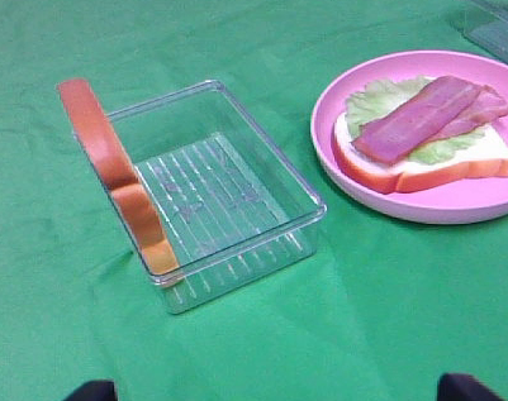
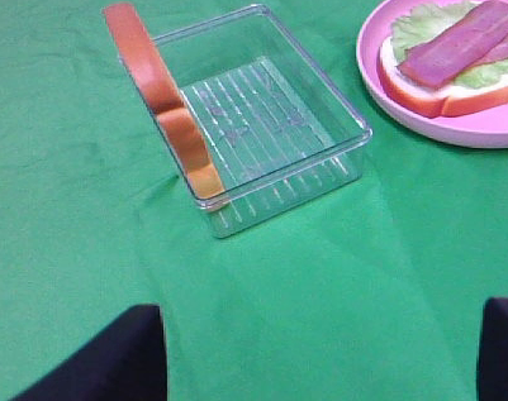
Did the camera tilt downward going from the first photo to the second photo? yes
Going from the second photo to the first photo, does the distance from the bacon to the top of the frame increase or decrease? increase
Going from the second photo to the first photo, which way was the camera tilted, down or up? up
